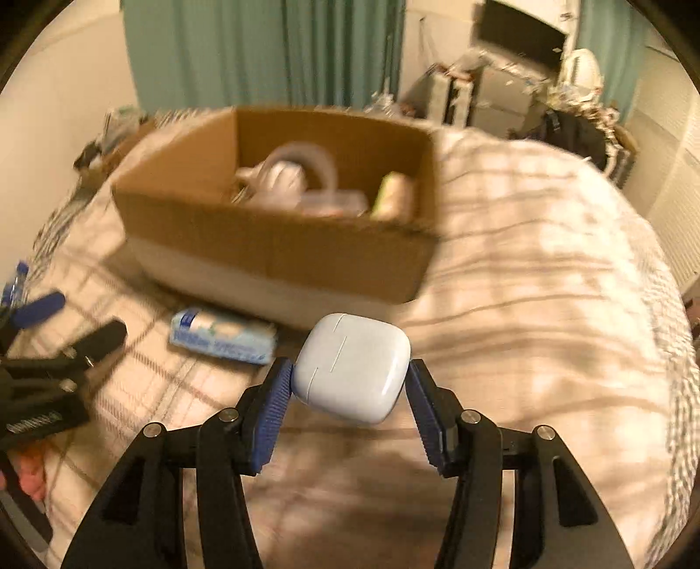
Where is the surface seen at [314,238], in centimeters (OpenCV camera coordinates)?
(-1.6, -2.5, 12.1)

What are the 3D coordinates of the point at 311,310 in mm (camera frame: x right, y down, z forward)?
(-23, 10, 163)

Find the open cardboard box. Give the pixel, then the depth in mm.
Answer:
(280, 245), 127 mm

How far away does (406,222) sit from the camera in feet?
0.353

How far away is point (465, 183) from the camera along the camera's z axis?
272 millimetres

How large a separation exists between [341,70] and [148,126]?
189.2 cm

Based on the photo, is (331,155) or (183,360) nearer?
(183,360)

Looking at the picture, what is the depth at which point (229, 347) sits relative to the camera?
161mm

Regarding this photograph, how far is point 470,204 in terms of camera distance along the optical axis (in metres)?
0.253

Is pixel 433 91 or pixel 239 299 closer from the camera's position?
pixel 239 299

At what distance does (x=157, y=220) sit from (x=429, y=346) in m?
0.176

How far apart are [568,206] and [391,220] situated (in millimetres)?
246

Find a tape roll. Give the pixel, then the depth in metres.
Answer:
[302,162], 0.260 metres

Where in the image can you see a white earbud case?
(352, 368)

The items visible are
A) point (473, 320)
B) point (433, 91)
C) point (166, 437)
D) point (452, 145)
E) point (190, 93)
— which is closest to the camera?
point (166, 437)

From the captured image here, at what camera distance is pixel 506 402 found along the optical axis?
0.343ft

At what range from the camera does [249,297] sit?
16.4cm

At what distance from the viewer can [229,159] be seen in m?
0.269

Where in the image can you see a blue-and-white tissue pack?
[223,339]

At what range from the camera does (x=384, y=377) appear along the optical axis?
0.102 meters

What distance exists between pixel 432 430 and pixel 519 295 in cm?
12.7
